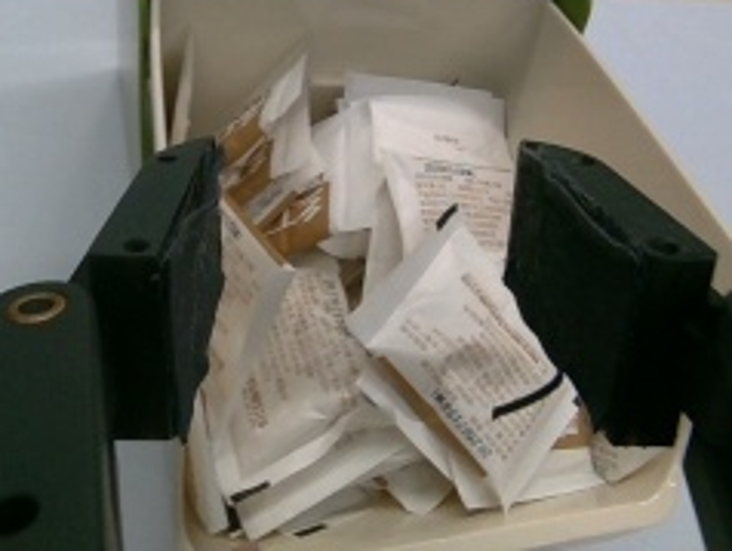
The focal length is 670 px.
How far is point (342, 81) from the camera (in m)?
0.230
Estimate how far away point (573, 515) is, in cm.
16.5
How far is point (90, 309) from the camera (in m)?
0.071
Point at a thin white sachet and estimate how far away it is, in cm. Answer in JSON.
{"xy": [435, 324], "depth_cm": 17.3}
